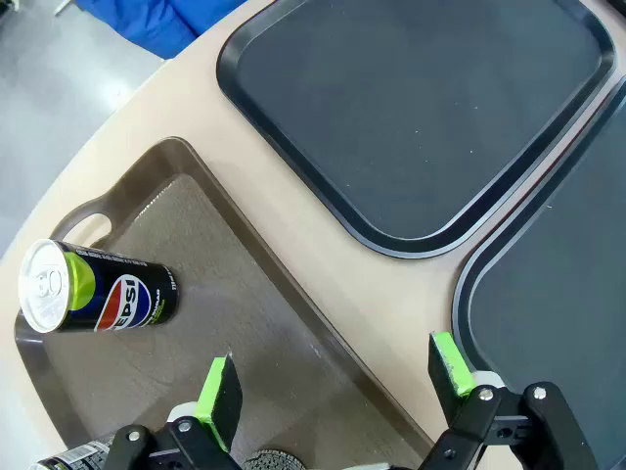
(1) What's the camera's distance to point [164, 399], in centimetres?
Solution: 25.1 centimetres
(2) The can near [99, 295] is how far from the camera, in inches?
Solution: 6.5 inches
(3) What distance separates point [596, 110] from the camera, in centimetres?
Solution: 22.5 centimetres
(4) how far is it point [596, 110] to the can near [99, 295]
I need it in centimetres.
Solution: 39.8 centimetres
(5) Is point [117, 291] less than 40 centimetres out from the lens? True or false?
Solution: True
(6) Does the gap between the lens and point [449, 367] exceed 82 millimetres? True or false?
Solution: True
